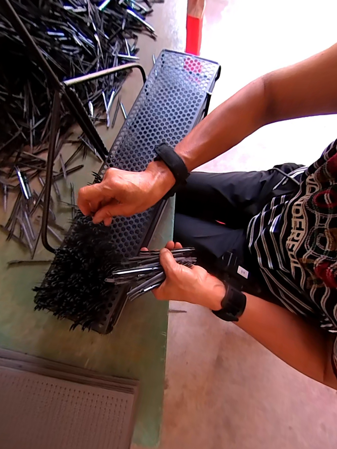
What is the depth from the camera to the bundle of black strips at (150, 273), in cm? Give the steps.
Edges: (127, 293), (195, 251)
Actual size across the line of sight: about 12.9 cm
Size in pixels = sqrt((195 - 127)^2 + (293 - 251)^2) = 80 px
Focal length: about 200 px
Depth = focal length * actual size / size in pixels = 200 * 12.9 / 80 = 32.2 cm
